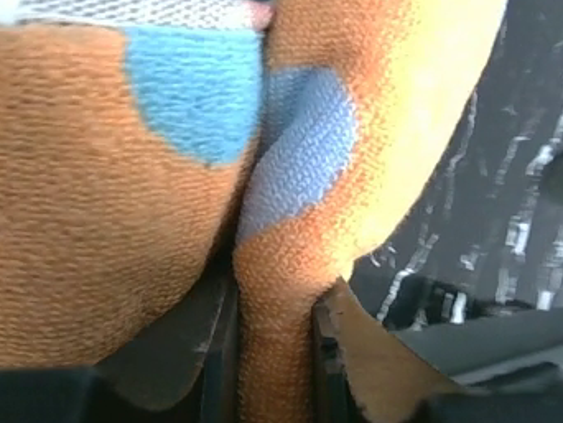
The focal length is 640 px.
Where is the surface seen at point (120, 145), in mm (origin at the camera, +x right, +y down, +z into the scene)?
(-26, -11, 105)

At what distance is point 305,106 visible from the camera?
118 mm

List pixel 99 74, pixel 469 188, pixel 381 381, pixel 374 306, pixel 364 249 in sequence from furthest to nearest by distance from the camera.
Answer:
pixel 469 188, pixel 374 306, pixel 364 249, pixel 99 74, pixel 381 381

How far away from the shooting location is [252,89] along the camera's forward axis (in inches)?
4.66

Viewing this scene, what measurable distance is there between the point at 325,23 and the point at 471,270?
0.584 feet

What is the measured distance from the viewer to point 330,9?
11.8cm

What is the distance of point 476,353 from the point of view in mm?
306

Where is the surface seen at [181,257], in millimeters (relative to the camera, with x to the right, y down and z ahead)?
(-18, 8, 118)

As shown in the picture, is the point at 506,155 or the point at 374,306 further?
the point at 506,155

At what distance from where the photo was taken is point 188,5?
0.107 meters

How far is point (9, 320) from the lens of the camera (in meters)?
0.107

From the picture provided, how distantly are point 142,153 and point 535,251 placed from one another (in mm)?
261

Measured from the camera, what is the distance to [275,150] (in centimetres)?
11.9

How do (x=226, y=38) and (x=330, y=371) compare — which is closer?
(x=330, y=371)

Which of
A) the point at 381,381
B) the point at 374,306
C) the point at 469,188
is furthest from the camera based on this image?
the point at 469,188

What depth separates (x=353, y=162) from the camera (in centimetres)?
11.7

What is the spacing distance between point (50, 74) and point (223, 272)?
0.176 ft

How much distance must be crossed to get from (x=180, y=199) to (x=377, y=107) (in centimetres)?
4.0

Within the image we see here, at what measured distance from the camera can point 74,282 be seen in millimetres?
110

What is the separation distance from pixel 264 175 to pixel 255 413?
4.3cm

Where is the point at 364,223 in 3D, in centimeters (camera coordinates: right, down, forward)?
(1.6, 0.2, 12.1)

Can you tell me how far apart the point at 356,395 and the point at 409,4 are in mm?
77

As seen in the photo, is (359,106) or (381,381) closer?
(381,381)
